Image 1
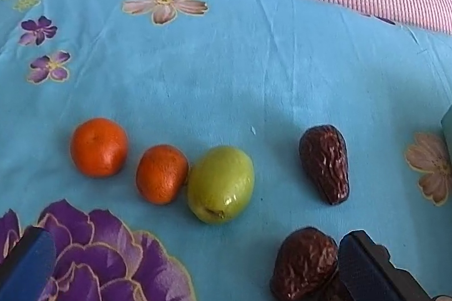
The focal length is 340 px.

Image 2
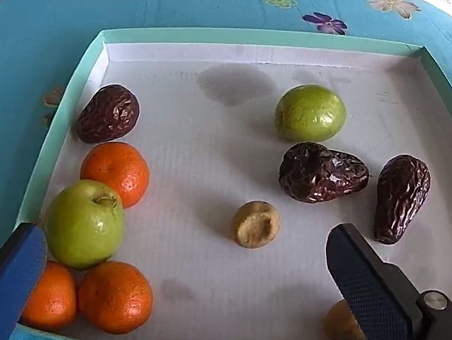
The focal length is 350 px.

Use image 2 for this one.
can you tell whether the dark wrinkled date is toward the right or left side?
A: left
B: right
A
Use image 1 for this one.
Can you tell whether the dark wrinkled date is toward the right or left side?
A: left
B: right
B
